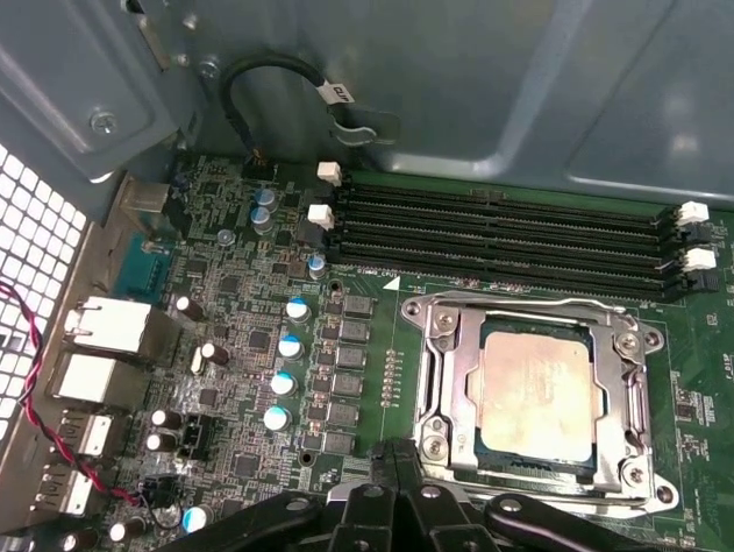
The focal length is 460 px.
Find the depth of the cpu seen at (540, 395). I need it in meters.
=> 0.164
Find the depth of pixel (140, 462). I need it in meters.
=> 0.163
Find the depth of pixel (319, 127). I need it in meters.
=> 0.188
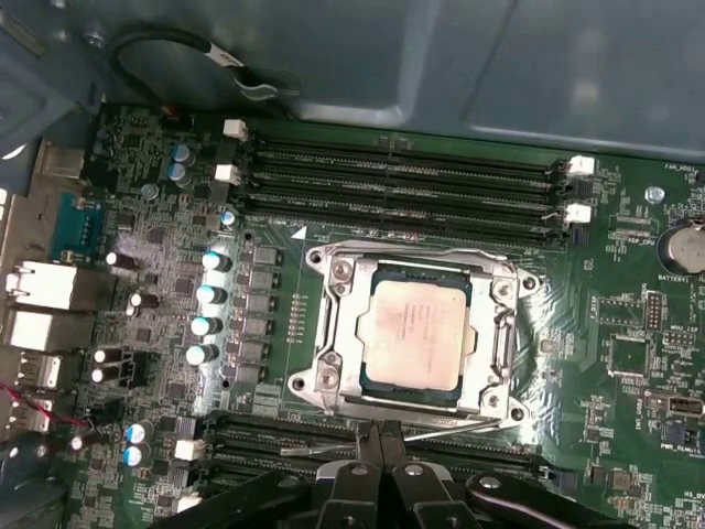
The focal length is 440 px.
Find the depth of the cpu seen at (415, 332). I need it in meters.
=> 0.182
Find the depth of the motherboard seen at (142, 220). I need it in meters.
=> 0.201
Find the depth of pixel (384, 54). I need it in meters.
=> 0.152
